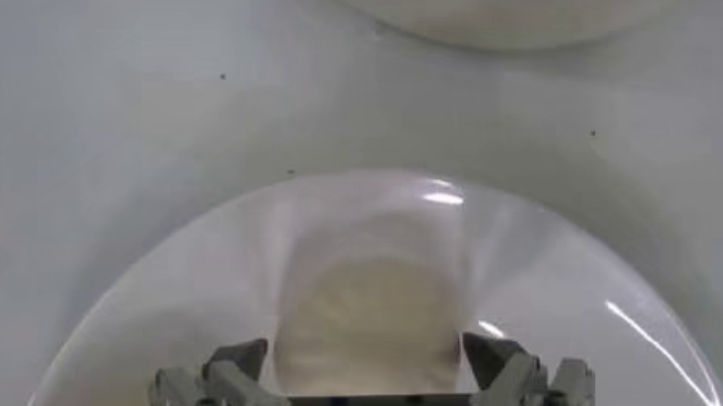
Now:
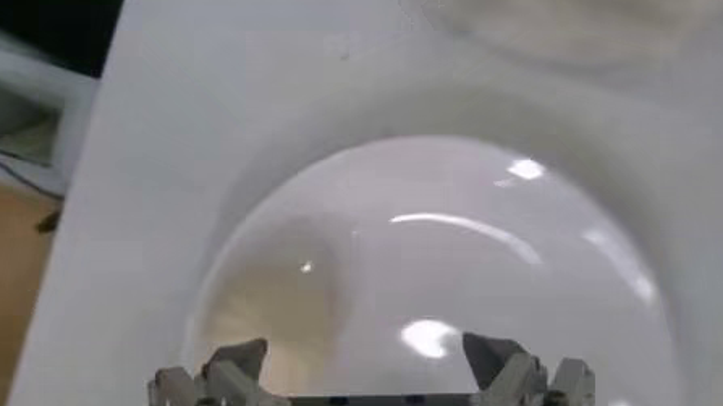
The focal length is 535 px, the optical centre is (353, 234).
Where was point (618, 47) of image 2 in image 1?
[595, 21]
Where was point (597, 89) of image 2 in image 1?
[576, 80]
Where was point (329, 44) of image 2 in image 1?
[204, 63]
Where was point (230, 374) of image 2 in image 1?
on the gripper
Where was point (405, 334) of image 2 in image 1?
out of view
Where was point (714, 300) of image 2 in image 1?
out of view
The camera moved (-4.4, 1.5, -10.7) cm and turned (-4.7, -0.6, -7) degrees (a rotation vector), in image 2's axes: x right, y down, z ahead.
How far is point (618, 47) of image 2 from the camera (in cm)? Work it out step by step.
In image 1: (595, 21)
Lens distortion: small
Without the rotation = (595, 21) rotated by (4.7, 0.6, 7) degrees = (638, 0)
Disparity in y = 0 - 47 = -47 px
Pixels from centre = 0 - 234 = -234 px
Depth = (focal length * move down - pixels from centre * move ahead) / disparity = (535 * 1.5 - (-234) * (-10.7)) / (-47) = (802.5 - 2503.8) / (-47) = -1701.3 / (-47) = 36.2 cm
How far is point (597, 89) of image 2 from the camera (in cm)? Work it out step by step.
In image 1: (576, 80)
Lens distortion: small
Without the rotation = (576, 80) rotated by (4.7, 0.6, 7) degrees = (609, 60)
Disparity in y = 60 - 89 = -29 px
Pixels from centre = 60 - 234 = -174 px
Depth = (focal length * move down - pixels from centre * move ahead) / disparity = (535 * 1.5 - (-174) * (-10.7)) / (-29) = (802.5 - 1861.8) / (-29) = -1059.3 / (-29) = 36.5 cm
